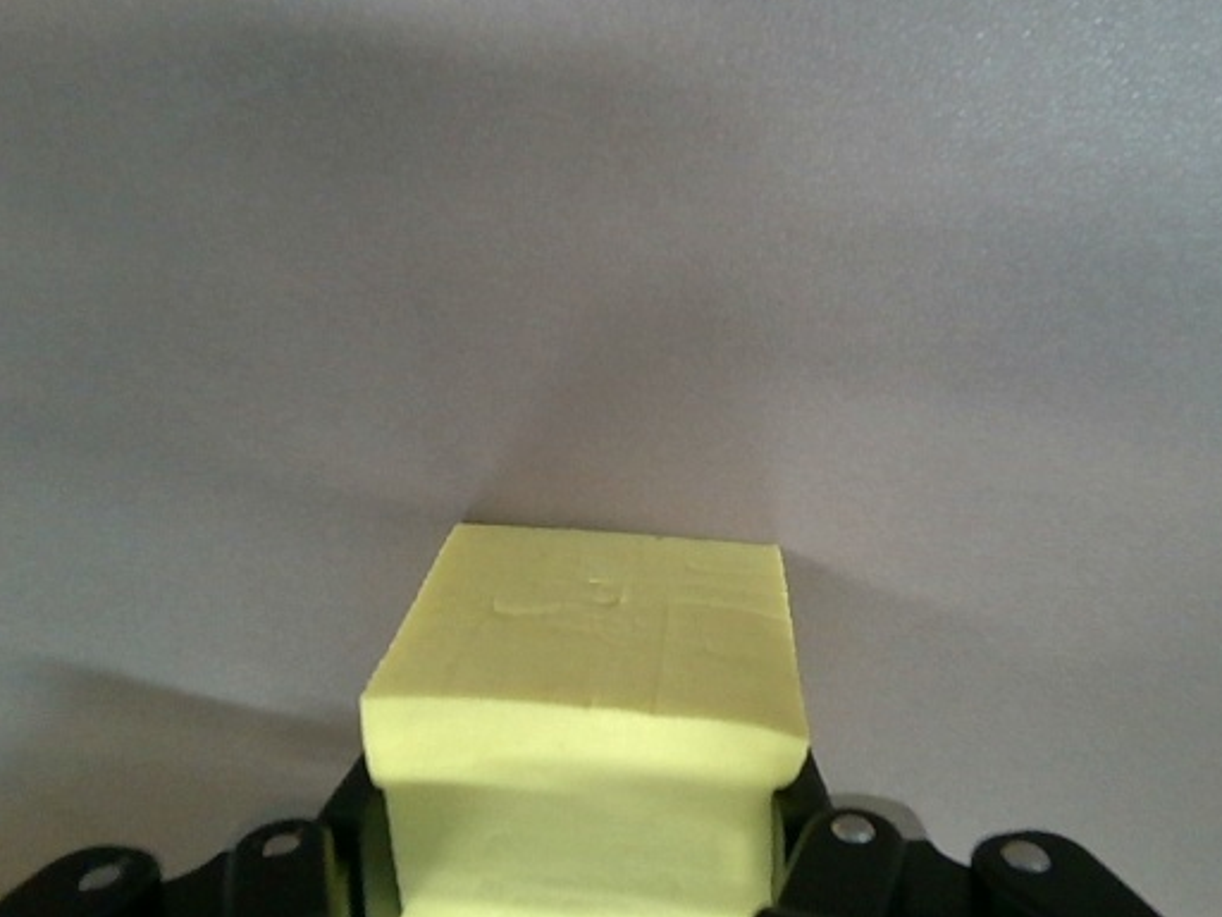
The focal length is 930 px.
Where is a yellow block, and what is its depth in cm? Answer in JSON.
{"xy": [585, 715], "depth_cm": 12.5}
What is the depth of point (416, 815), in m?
0.132
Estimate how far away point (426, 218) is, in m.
0.157
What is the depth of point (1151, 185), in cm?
14.8
